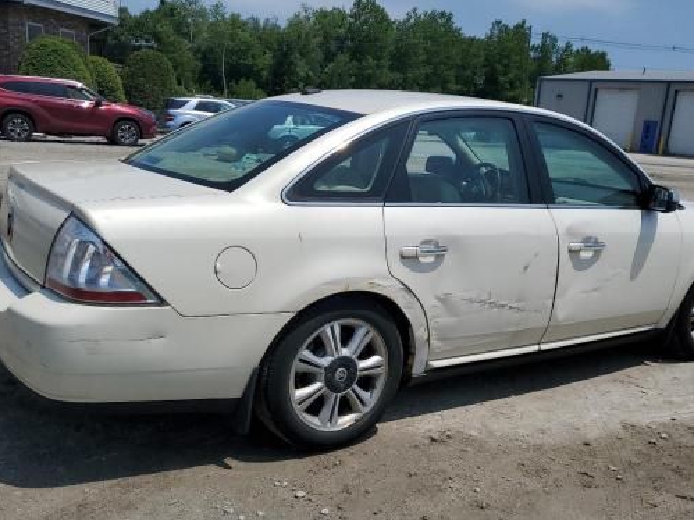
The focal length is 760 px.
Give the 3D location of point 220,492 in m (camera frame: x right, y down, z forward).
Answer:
(-0.54, 0.99, 3.20)

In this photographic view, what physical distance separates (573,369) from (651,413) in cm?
74

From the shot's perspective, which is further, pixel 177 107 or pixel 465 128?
pixel 177 107

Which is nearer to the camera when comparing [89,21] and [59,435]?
[59,435]

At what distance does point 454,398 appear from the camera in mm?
4383

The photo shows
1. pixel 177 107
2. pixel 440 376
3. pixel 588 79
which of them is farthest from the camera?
pixel 588 79

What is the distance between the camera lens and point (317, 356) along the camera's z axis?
3.44m

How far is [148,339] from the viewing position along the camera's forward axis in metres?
3.01

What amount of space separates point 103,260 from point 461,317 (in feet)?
5.79

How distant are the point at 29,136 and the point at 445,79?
185 ft

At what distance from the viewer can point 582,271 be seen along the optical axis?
4233mm

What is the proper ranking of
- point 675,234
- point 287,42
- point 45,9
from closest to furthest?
point 675,234 → point 45,9 → point 287,42

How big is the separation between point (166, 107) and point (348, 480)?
22.5 m

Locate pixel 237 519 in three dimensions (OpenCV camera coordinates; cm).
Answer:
(-44, 103, 301)

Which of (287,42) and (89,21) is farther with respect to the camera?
(287,42)

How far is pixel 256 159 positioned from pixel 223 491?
4.94ft

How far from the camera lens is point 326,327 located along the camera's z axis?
340cm

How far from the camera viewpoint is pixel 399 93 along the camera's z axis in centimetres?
440

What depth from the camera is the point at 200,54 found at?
77.4 meters

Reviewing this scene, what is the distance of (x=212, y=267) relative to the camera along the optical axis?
3.10 meters

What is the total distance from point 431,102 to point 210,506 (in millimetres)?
2275

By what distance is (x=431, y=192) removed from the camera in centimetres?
379

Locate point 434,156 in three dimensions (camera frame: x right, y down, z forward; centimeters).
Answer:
(46, -54, 395)
